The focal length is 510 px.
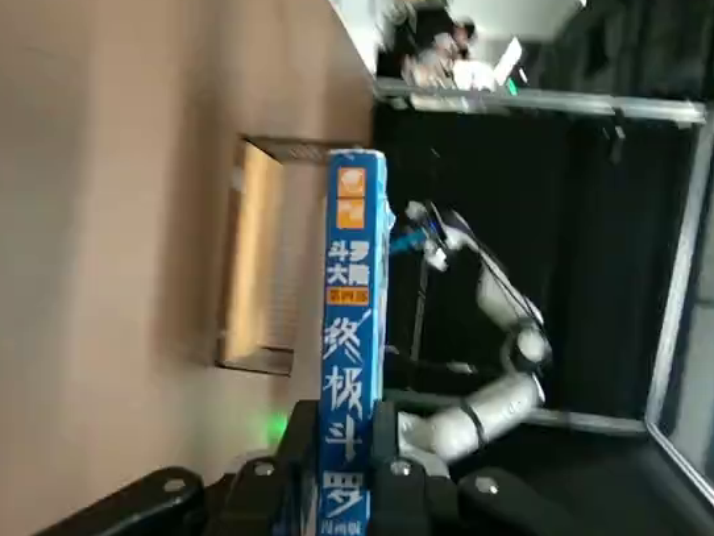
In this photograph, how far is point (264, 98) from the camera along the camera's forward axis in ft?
2.373

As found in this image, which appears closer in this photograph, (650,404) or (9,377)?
(9,377)

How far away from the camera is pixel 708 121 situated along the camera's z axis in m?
1.648

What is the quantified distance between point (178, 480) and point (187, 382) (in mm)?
507

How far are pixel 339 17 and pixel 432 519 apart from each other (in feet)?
3.950

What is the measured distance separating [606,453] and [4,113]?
196.9cm

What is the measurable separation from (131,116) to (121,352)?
0.200 m

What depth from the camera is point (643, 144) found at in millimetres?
1727

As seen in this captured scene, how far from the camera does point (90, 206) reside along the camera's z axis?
0.384 m

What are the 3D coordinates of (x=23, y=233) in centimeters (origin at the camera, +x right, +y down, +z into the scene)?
(-20.9, -2.2, 32.5)

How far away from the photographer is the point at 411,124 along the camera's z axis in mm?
1819

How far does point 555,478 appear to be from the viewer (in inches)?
64.11

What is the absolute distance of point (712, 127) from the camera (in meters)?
1.654

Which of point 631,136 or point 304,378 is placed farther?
point 631,136

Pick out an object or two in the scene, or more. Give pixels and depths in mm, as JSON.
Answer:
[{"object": "book", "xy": [353, 360], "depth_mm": 135}]

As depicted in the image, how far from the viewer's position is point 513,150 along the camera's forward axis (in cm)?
178.4

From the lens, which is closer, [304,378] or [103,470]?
[103,470]

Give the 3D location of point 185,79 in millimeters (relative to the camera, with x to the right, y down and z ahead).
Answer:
(-167, -183, 498)
